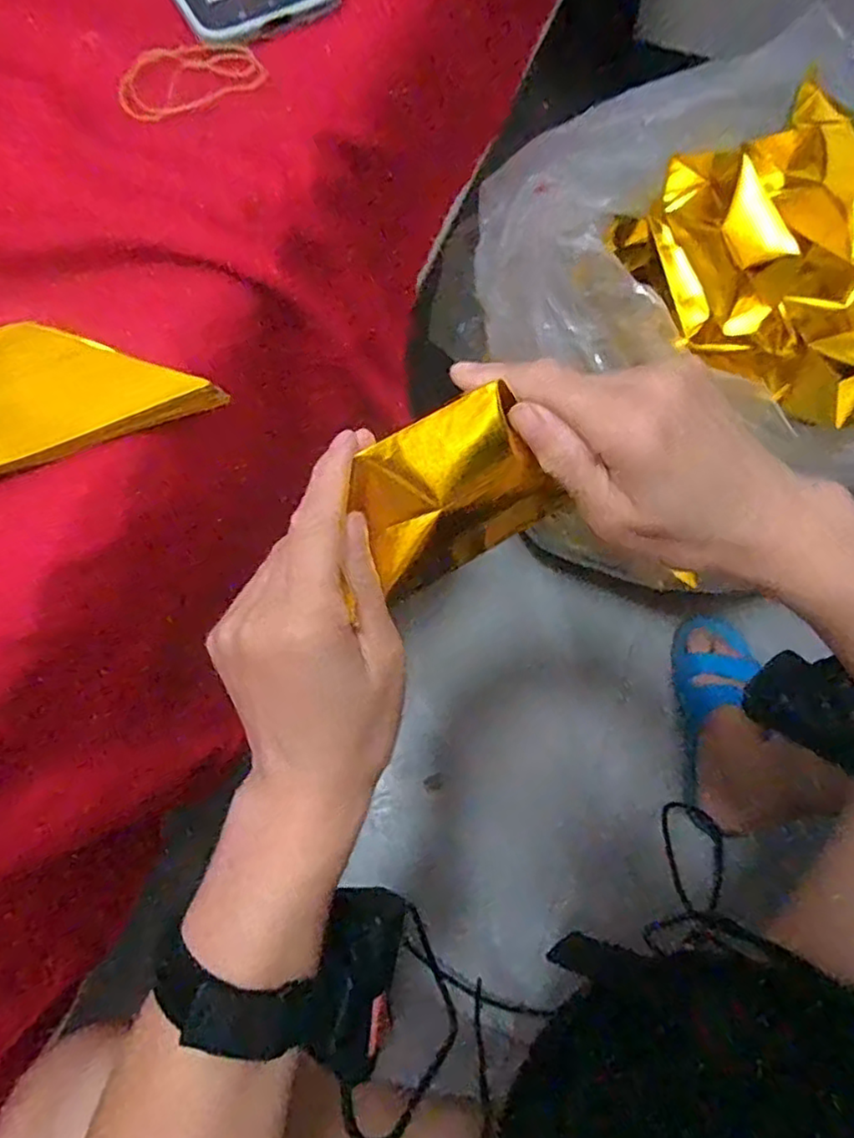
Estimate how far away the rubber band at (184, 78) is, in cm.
29.6
